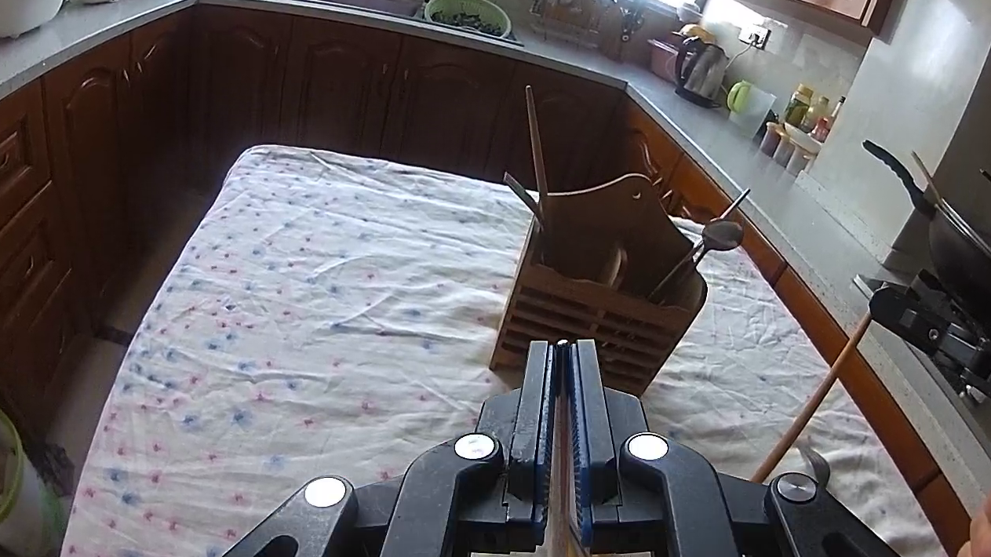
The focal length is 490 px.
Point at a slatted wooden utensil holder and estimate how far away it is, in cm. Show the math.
Location: (555, 302)
Endpoints: (519, 258), (700, 309)
Size in the image = √((700 − 519)² + (309 − 258)²) = 188 px
Physical size ≈ 14.9 cm
Distance from the camera = focal length × physical size / size in the image = 490 × 14.9 / 188 = 38.8 cm
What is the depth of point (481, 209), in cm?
62.7
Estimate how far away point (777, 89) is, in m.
1.59
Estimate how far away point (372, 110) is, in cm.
140.8
